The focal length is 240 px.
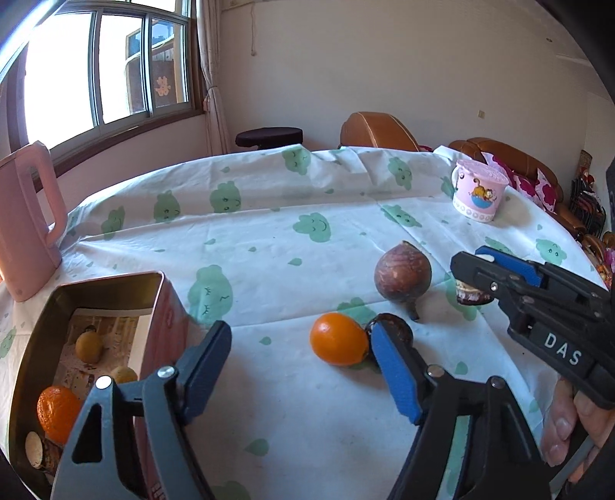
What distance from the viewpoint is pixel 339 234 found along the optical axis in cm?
26.6

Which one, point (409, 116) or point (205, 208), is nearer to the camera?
point (205, 208)

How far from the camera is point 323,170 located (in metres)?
0.330

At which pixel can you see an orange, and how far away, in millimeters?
[338,339], 136 millimeters

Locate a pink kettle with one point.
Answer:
[27, 223]

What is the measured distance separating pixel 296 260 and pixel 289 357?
0.103 metres

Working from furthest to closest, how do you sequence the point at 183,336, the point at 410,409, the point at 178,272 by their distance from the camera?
1. the point at 178,272
2. the point at 183,336
3. the point at 410,409

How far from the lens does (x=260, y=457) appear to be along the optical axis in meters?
0.098

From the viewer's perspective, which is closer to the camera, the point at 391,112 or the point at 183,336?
the point at 183,336

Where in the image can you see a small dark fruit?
(398, 328)

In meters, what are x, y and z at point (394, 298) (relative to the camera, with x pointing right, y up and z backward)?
(0.074, -0.028, -0.174)

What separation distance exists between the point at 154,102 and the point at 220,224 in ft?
5.619

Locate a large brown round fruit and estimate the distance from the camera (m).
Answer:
(403, 275), 0.163 m

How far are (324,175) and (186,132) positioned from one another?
1.850 metres

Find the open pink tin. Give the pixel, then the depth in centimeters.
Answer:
(153, 277), 15.2 centimeters

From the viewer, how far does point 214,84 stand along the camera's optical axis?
5.219 feet

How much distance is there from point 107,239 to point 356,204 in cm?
37.1

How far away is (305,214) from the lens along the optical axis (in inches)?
11.98

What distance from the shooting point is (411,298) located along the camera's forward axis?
0.170 m

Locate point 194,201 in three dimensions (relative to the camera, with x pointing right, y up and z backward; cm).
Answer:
(-15.0, 8.7, -30.0)

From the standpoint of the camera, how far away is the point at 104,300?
0.161 metres

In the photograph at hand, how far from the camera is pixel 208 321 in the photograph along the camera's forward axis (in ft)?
0.569
